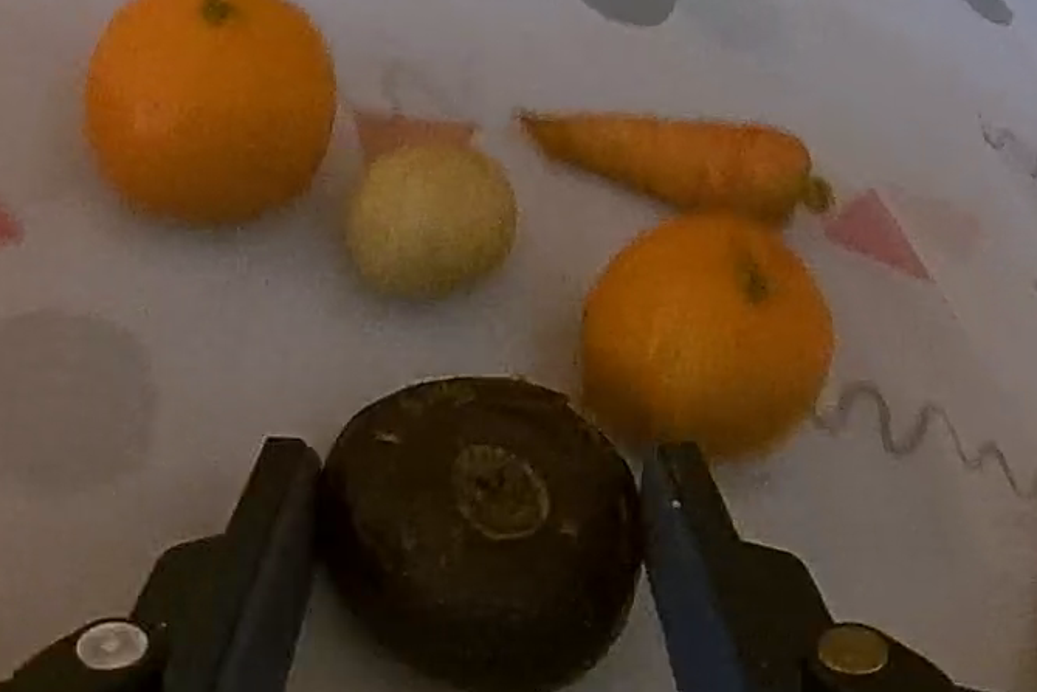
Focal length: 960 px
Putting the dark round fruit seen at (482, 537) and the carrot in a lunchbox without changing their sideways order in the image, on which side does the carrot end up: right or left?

Right

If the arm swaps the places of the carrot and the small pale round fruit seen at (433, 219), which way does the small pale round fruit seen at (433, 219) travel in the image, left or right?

Right

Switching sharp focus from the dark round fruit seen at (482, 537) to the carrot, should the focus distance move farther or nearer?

Farther

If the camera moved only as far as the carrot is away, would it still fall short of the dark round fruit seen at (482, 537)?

No

